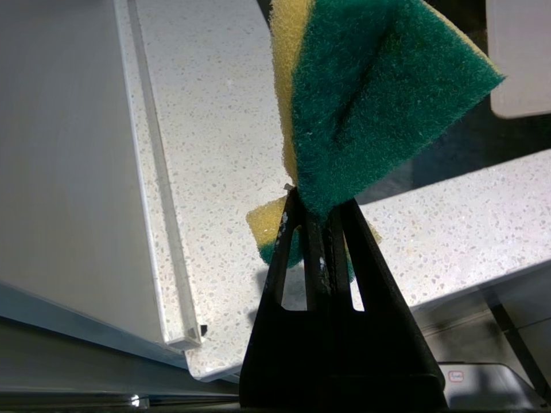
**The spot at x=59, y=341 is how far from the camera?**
Approx. 20 cm.

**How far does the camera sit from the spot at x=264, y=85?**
Approx. 43 cm.

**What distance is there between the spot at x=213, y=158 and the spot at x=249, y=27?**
Approx. 21 cm.

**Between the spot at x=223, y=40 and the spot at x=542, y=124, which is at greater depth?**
The spot at x=223, y=40.

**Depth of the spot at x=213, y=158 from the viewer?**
Approx. 39 cm.

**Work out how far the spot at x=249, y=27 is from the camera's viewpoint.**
Approx. 49 cm.

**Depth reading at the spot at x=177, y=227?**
Approx. 34 cm.

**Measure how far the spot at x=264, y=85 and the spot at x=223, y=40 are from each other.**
Approx. 10 cm.

